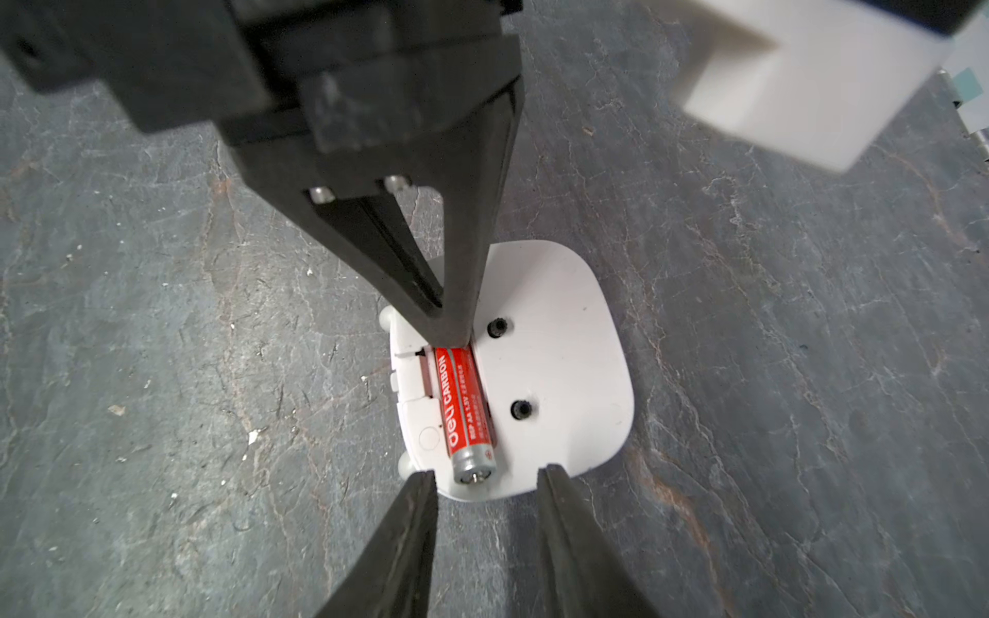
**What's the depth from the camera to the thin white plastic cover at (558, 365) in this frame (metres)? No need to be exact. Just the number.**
0.14

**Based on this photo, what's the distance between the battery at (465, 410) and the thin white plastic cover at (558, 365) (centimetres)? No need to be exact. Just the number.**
4

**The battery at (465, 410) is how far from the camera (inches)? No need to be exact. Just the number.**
5

